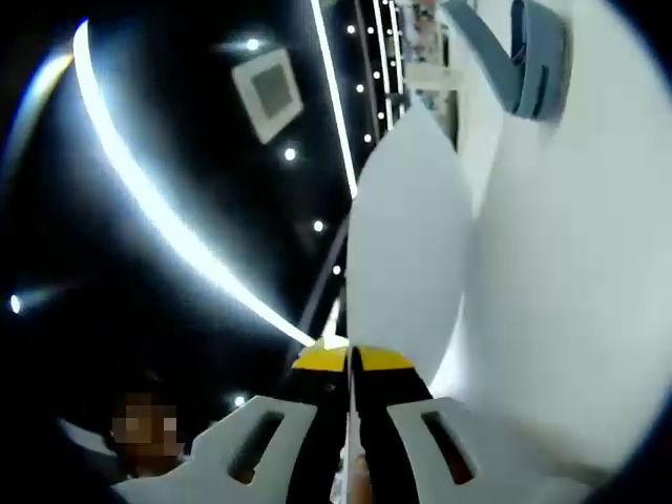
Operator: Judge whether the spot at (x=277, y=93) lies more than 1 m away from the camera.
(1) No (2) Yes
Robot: 2
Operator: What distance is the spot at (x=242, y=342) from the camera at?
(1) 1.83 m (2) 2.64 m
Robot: 2
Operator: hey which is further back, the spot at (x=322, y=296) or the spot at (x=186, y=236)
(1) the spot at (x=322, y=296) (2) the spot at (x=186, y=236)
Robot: 1
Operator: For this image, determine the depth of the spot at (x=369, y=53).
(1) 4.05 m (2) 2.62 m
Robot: 1
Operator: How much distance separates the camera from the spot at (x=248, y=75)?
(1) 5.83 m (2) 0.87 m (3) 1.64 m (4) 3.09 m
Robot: 3
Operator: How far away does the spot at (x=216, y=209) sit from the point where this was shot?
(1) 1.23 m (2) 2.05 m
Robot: 2
